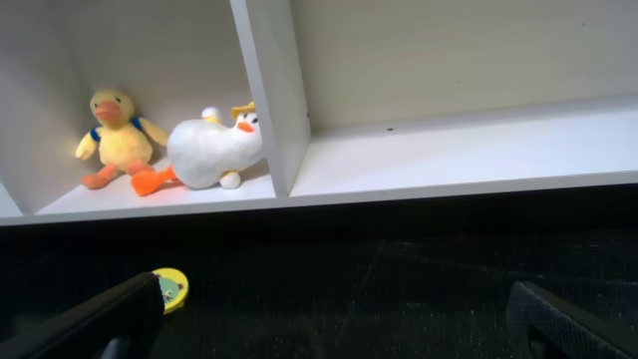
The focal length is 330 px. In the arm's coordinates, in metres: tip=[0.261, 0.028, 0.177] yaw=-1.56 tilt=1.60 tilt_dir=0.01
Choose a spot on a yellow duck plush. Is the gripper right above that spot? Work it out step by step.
Yellow duck plush: at (115, 141)
Going straight down, the gripper lands: below the picture
Offset right in the picture ≈ -0.279 m
Offset up in the picture ≈ 0.321 m
Picture right, in the arm's axes = (cos(yaw), sin(yaw)) = (cos(-1.56), sin(-1.56)) = (0.011, -1.000)
Picture up, in the arm's axes = (-sin(yaw), cos(yaw)) = (1.000, 0.011)
Move = offset right × picture right + offset up × picture up = -0.279 × (0.011, -1.000) + 0.321 × (1.000, 0.011) = (0.318, 0.283) m
Target = tip + move = (0.261, 0.028) + (0.318, 0.283) = (0.579, 0.311) m
Length of the move = √(0.318² + 0.283²) = 0.426 m
Lined up (within 0.02 m)? 0.426 ≥ 0.02, so no
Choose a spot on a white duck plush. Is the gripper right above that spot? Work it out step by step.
White duck plush: at (210, 153)
Going straight down, the gripper lands: below the picture
Offset right in the picture ≈ -0.124 m
Offset up in the picture ≈ 0.242 m
Picture right, in the arm's axes = (cos(yaw), sin(yaw)) = (cos(-1.56), sin(-1.56)) = (0.011, -1.000)
Picture up, in the arm's axes = (-sin(yaw), cos(yaw)) = (1.000, 0.011)
Move = offset right × picture right + offset up × picture up = -0.124 × (0.011, -1.000) + 0.242 × (1.000, 0.011) = (0.241, 0.127) m
Target = tip + move = (0.261, 0.028) + (0.241, 0.127) = (0.502, 0.155) m
Length of the move = √(0.241² + 0.127²) = 0.272 m
Lined up (within 0.02 m)? 0.272 ≥ 0.02, so no
